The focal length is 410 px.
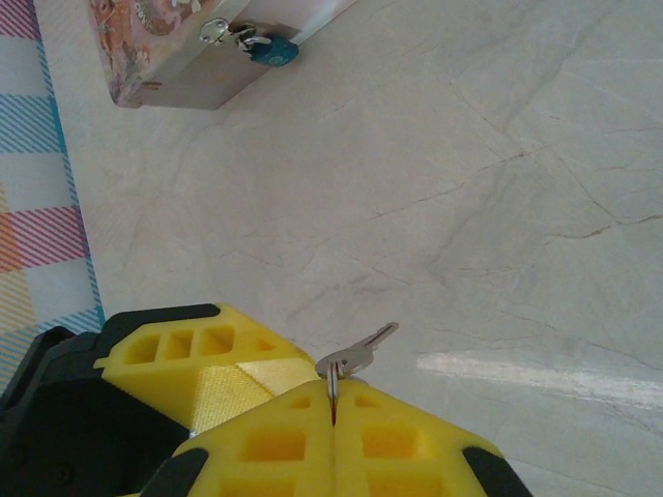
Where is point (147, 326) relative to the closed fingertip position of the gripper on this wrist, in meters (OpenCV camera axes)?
(-0.060, -0.010, 0.039)

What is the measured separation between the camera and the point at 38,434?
116 mm

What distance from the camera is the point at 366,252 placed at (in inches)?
11.55

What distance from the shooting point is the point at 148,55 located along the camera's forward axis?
0.882 feet

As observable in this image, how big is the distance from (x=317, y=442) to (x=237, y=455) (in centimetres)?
1.3

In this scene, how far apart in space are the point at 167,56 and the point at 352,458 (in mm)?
271

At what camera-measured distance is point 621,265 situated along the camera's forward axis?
0.649 feet

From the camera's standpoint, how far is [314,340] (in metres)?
0.34

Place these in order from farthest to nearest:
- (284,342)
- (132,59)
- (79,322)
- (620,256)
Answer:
(79,322) → (132,59) → (620,256) → (284,342)

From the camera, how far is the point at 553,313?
0.22 m

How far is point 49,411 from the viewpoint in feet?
0.40

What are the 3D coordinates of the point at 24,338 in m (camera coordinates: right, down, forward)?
(-0.458, 0.134, 0.611)

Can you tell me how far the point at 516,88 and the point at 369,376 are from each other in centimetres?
21.9

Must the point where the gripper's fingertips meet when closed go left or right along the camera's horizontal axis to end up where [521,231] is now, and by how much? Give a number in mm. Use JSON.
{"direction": "right", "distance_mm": 106}

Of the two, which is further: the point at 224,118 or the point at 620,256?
the point at 224,118

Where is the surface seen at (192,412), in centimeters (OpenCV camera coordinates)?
(-4.5, 5.4, 13.5)

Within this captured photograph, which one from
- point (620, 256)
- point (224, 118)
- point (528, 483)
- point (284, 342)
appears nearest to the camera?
point (284, 342)

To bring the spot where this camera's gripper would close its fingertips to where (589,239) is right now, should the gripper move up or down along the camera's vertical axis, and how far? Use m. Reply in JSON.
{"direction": "up", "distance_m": 0.040}

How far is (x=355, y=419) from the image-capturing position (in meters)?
0.07

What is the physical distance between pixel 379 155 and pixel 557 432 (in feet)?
0.65

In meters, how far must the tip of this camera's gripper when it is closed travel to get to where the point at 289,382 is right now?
0.04

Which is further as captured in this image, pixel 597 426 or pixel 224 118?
pixel 224 118

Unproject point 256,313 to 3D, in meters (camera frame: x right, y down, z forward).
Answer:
(-0.067, 0.060, 0.388)

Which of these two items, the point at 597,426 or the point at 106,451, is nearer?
the point at 106,451

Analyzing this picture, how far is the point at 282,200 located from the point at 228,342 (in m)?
0.22

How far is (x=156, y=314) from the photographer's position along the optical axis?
13.6 cm

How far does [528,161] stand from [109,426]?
0.735ft
